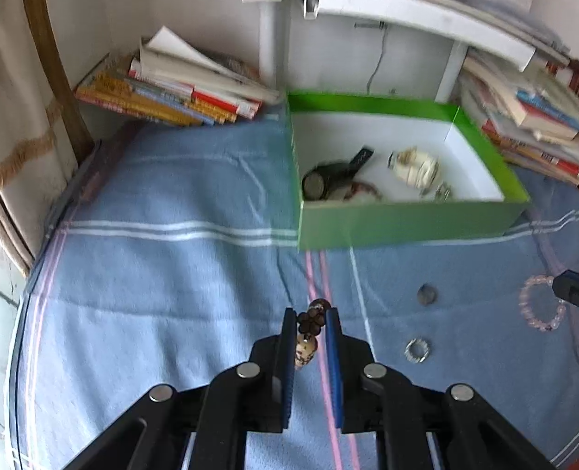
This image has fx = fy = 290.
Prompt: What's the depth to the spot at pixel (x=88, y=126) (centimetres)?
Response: about 35.0 cm

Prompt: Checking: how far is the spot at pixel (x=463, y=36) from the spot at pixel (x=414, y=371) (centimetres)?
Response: about 32.1 cm

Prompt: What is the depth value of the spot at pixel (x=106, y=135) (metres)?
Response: about 0.396 m

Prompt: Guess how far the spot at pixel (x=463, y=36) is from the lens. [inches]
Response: about 7.3 in

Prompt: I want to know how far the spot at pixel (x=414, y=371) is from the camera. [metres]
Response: about 0.215 m

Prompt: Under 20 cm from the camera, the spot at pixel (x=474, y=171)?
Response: no

